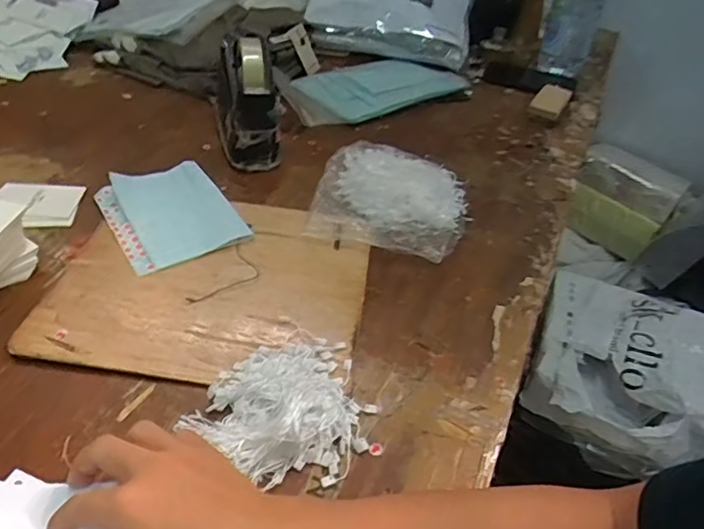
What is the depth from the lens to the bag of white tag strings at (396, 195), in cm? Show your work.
Edge pixels: (317, 186), (465, 219)
Actual size parallel to the image plane: about 17.5 cm
Size in the image = sqrt((465 - 317)^2 + (219 - 186)^2) = 152 px
Focal length: about 550 px
Distance = focal length * actual size / size in the image = 550 * 17.5 / 152 = 63.3 cm
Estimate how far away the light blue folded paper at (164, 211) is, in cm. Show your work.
Edge pixels: (95, 195), (252, 234)
Actual size parallel to the image plane: about 17.9 cm
Size in the image = sqrt((252 - 95)^2 + (234 - 195)^2) = 162 px
Distance = focal length * actual size / size in the image = 550 * 17.9 / 162 = 60.8 cm
